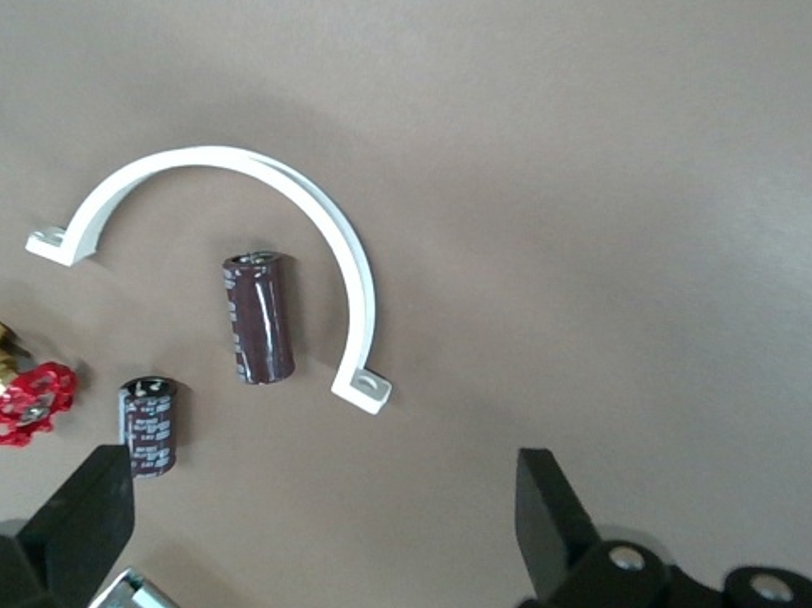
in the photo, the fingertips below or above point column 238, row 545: Above.
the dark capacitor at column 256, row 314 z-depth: 0.317 m.
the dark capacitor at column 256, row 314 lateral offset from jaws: 0.043 m to the left.
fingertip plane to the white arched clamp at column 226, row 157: 0.153 m.
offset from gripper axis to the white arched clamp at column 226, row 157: 0.056 m to the left, then 0.087 m up.
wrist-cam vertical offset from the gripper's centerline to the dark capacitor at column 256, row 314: 0.011 m up.
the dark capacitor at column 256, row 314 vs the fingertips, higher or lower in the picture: Higher.
